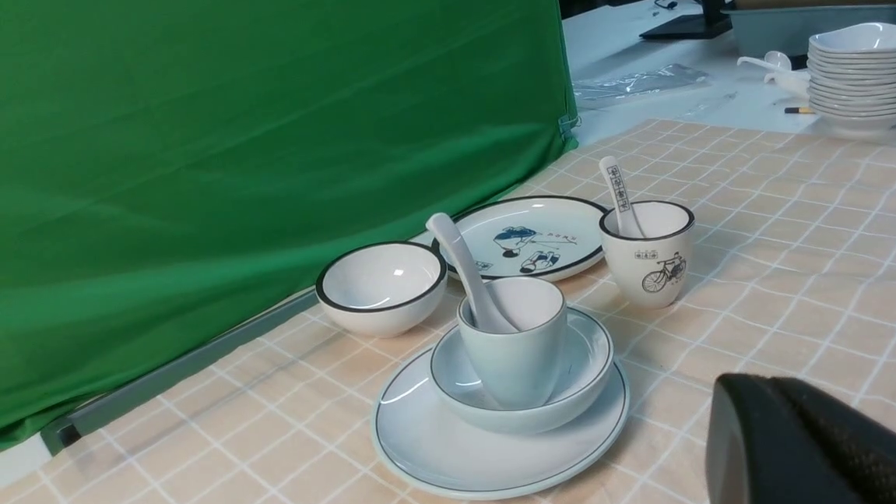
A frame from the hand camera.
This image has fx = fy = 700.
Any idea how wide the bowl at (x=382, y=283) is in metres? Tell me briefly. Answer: 0.111 m wide.
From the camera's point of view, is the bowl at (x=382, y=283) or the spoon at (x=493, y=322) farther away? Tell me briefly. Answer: The bowl is the more distant one.
